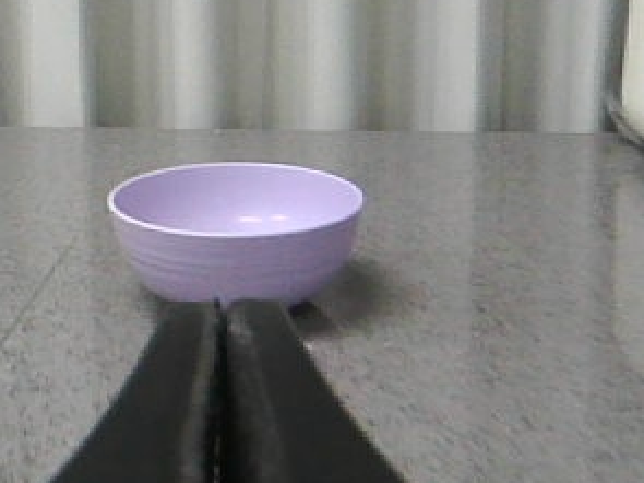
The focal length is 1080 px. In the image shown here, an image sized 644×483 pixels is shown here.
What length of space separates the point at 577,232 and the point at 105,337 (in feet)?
1.041

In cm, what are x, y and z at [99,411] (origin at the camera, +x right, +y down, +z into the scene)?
(-9.3, 7.1, 45.9)

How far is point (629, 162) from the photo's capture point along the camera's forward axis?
0.866 metres

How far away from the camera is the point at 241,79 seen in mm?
990

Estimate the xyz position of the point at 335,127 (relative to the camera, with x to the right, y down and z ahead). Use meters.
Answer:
(0.012, -0.103, 0.980)

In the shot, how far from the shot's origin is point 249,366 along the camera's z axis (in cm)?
10.1

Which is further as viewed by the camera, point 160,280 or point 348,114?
point 348,114

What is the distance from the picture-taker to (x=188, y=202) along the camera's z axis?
608 millimetres

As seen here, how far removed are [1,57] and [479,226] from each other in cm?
52.5

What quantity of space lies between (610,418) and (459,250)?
0.676ft

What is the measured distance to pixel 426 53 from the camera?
98.1 cm

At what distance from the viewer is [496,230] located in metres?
0.699

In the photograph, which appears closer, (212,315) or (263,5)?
(212,315)

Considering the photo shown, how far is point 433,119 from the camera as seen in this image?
3.256ft

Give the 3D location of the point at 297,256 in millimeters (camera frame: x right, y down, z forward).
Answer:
(-11, 7, 514)

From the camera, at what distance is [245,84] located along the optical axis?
3.256 ft

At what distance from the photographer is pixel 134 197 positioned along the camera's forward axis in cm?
58.0

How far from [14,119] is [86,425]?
2.037 feet

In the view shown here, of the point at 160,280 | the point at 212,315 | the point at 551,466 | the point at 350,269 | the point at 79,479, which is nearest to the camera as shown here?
the point at 79,479

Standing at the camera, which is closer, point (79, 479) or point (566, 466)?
point (79, 479)

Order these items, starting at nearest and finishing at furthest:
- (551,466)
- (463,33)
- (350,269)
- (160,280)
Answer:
1. (551,466)
2. (160,280)
3. (350,269)
4. (463,33)

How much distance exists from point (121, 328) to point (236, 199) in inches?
4.53

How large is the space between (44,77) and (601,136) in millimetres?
499
